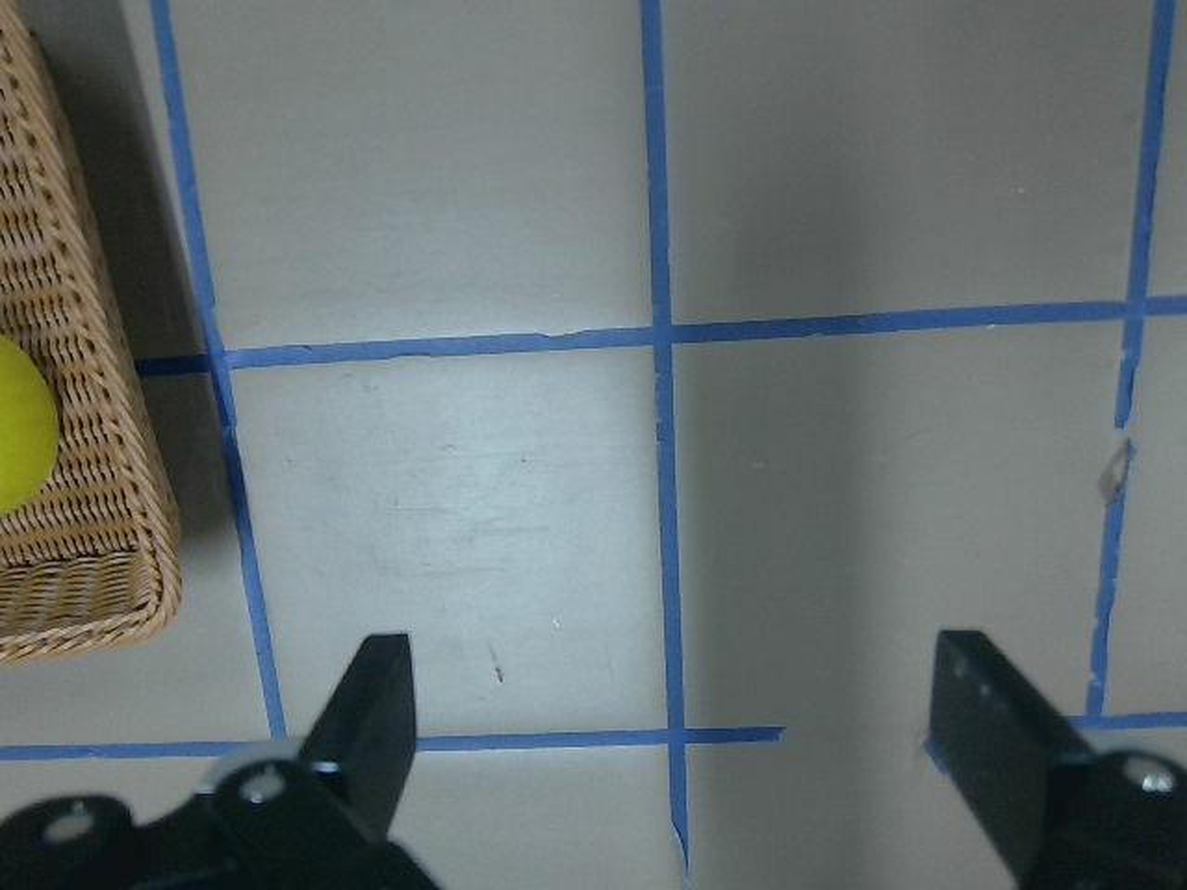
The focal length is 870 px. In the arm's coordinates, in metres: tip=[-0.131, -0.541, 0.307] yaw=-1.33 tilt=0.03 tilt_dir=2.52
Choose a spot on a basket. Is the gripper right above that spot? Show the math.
Basket: at (84, 390)
Where the gripper would land: (657, 384)
Gap right in the picture ≈ -0.299 m
Gap up in the picture ≈ 0.004 m
Picture right, in the arm's axes = (cos(yaw), sin(yaw)) = (cos(-1.33), sin(-1.33)) = (0.238, -0.971)
Picture up, in the arm's axes = (-sin(yaw), cos(yaw)) = (0.971, 0.238)
Move = gap right × picture right + gap up × picture up = -0.299 × (0.238, -0.971) + 0.004 × (0.971, 0.238) = (-0.067, 0.291) m
New position = tip + move = (-0.131, -0.541) + (-0.067, 0.291) = (-0.198, -0.250) m
Distance to move = √((-0.067)² + 0.291²) = 0.299 m
Lined up (within 0.02 m)? 0.299 ≥ 0.02, so no
